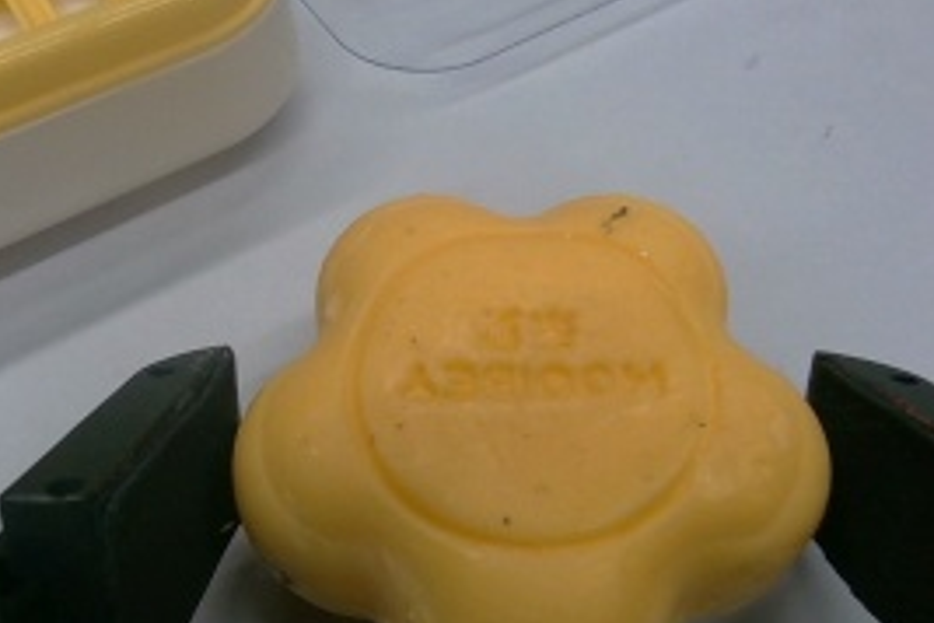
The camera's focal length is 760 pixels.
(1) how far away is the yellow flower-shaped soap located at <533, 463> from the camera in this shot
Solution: ~0.07 m
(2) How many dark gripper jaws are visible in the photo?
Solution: Two
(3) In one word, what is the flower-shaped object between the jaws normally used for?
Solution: Washing
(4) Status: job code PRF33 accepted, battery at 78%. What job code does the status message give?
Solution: PRF33
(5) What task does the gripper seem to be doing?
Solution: It seems to be grasping a bar of soap.
